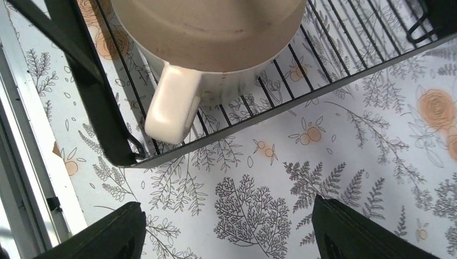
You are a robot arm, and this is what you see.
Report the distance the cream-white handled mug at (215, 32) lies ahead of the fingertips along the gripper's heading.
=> Along the gripper's pointing direction, the cream-white handled mug at (215, 32) lies ahead of the fingertips by 0.023 m.
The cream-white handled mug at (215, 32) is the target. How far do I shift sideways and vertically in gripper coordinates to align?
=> In gripper coordinates, pointing the fingers straight at the cream-white handled mug at (215, 32) calls for a shift of 0.008 m to the left and 0.068 m up.
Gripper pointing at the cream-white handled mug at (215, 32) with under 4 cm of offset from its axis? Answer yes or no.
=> No
